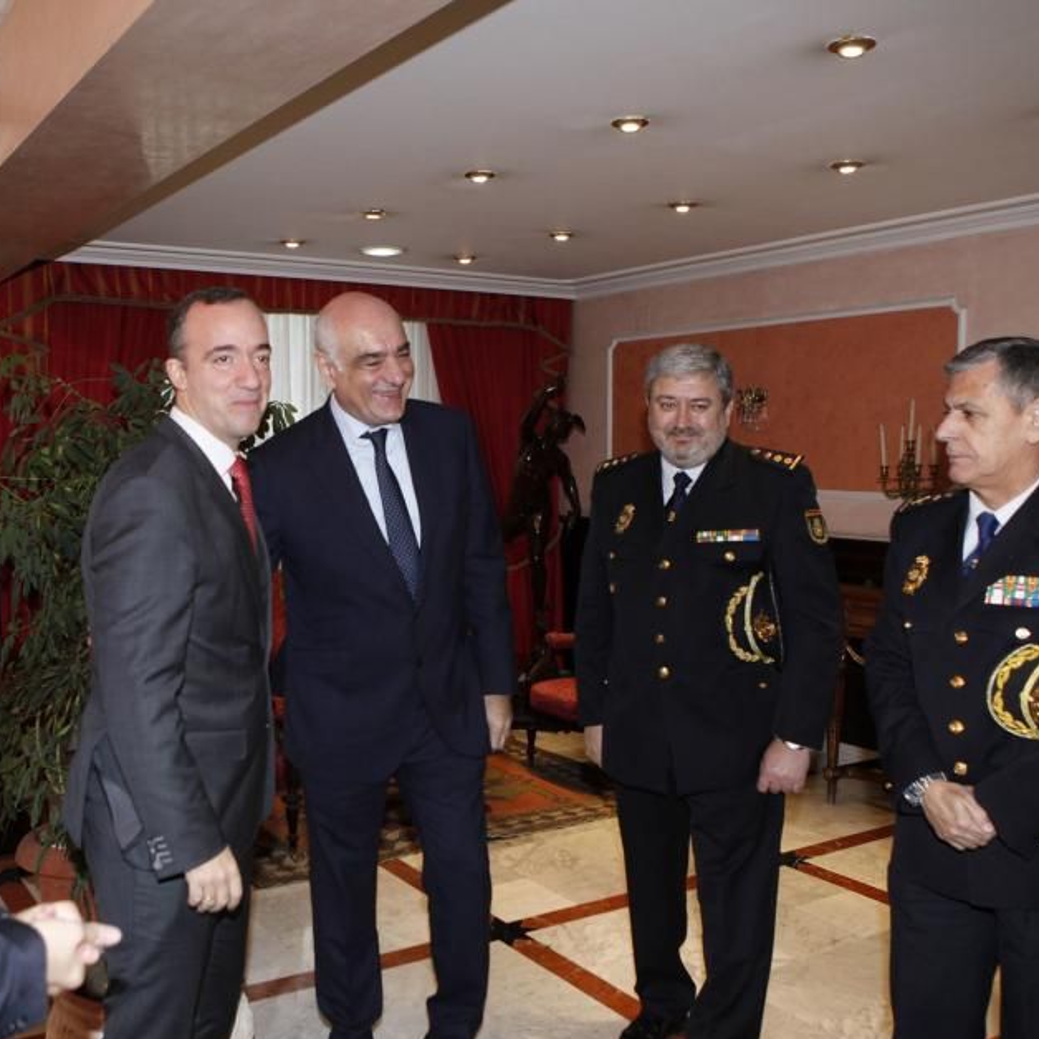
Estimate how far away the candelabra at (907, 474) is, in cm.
568.4
